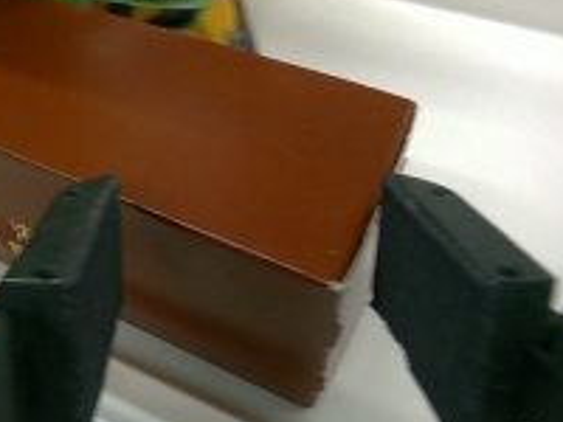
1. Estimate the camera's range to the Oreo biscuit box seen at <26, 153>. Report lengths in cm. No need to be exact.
12 centimeters.
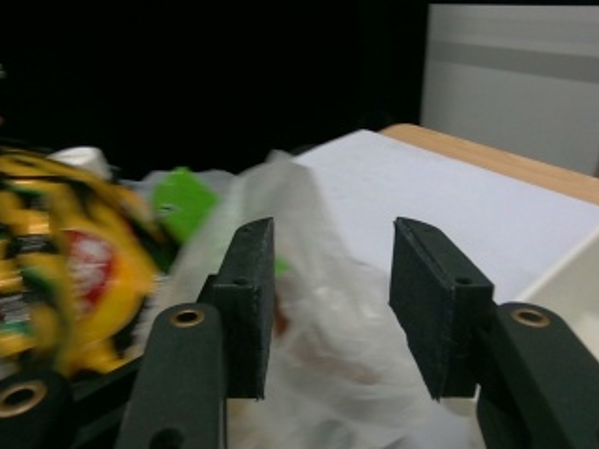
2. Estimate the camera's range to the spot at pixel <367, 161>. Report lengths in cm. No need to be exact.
54 centimeters.
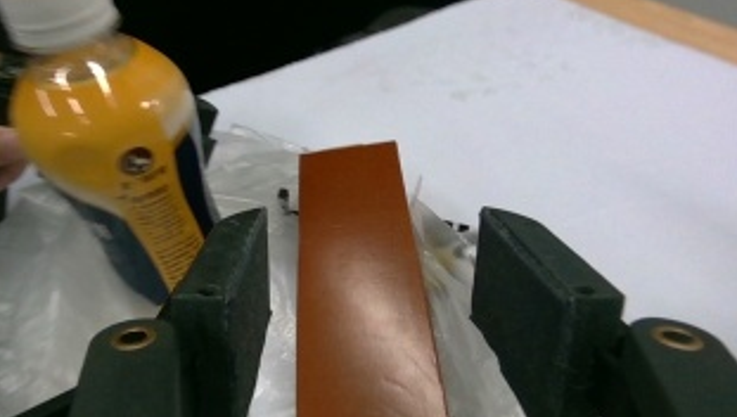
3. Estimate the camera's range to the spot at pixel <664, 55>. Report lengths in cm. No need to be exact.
41 centimeters.
